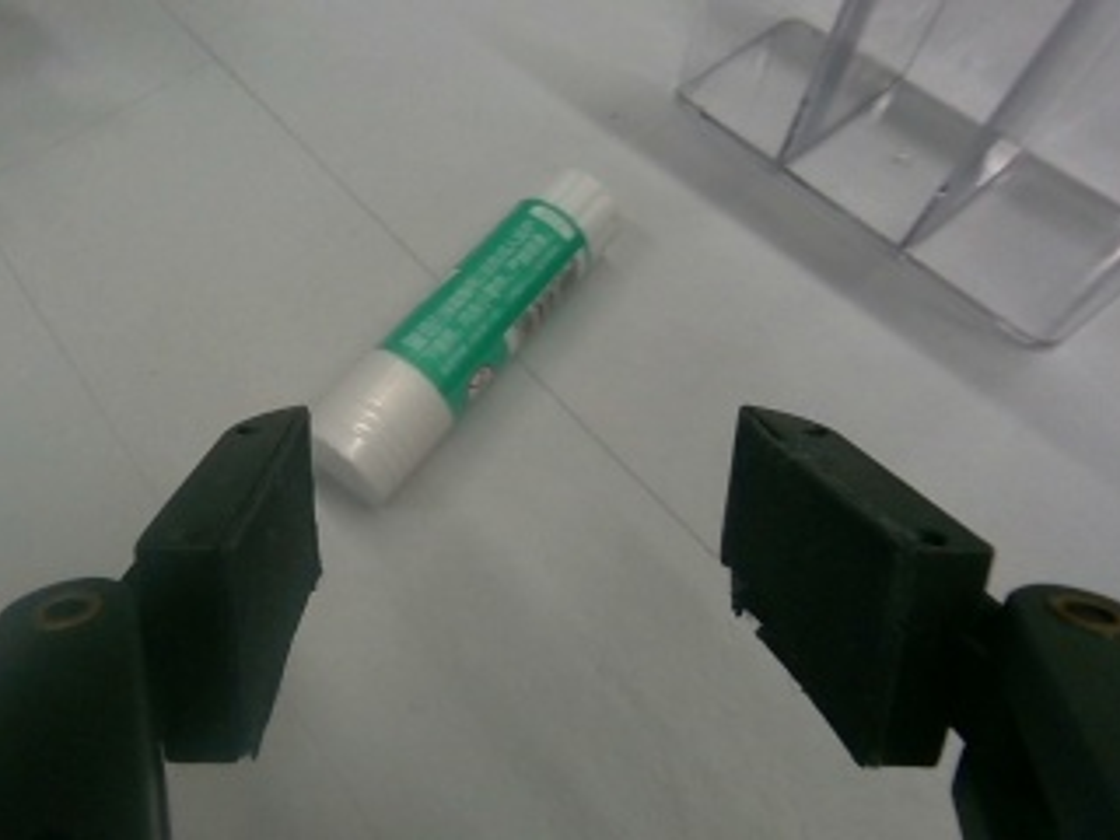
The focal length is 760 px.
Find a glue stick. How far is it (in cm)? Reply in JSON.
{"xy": [386, 414], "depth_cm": 16.3}
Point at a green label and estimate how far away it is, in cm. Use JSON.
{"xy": [456, 337], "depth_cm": 17.0}
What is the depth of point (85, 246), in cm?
22.1
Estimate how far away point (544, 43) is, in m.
0.25
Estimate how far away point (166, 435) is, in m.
0.19
